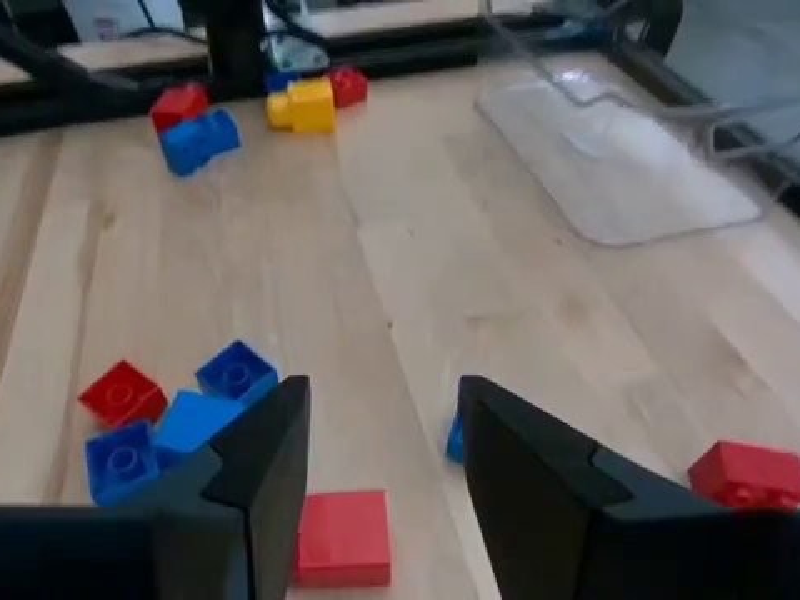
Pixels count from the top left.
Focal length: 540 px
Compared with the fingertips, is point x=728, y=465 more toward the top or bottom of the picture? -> bottom
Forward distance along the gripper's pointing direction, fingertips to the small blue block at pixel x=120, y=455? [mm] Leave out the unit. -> 123
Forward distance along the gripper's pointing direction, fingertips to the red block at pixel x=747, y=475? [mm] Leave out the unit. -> 91
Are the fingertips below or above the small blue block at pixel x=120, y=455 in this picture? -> above
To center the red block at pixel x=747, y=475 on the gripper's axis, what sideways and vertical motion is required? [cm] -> right by 16.5 and down by 9.3
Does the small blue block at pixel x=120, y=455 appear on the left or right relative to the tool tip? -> left
